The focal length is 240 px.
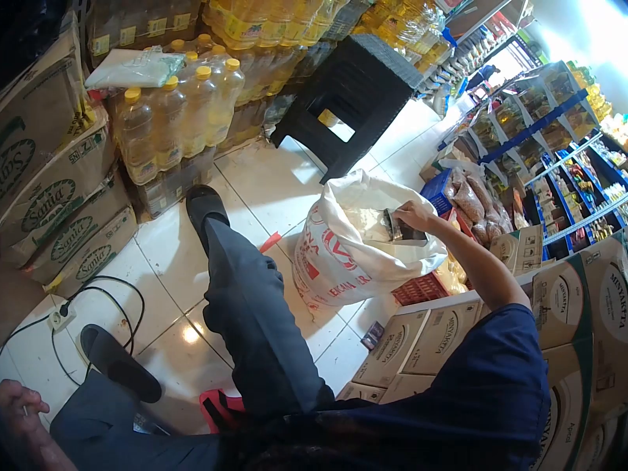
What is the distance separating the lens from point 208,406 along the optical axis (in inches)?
17.94

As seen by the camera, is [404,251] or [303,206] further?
[303,206]

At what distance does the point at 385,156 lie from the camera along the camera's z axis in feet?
4.407

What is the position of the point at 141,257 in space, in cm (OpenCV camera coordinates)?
(-54.1, 7.1, 60.8)

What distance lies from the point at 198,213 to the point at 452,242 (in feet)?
2.338

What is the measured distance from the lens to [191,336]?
0.591 metres

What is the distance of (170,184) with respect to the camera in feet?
1.975

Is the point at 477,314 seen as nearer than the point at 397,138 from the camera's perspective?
Yes

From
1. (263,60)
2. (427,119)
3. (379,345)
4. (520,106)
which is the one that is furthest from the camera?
(427,119)

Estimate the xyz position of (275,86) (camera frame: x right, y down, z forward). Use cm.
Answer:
(-13.5, -50.6, 69.8)

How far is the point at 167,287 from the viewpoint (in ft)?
2.021

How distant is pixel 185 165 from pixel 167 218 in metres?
0.210

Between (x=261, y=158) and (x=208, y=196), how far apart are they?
29.2 centimetres

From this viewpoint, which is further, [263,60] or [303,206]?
[303,206]

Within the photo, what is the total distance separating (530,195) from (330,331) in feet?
10.232

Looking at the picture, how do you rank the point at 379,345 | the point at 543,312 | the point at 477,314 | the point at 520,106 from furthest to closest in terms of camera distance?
the point at 520,106, the point at 379,345, the point at 477,314, the point at 543,312

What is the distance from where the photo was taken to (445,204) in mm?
1068

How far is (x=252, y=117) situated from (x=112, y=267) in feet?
2.360

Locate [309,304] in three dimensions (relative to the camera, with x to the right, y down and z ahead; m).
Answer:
(-0.016, 0.233, 0.797)

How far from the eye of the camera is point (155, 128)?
0.353 meters

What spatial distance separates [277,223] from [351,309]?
0.426m

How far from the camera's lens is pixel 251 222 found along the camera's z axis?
818mm

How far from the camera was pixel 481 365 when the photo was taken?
20.2 centimetres
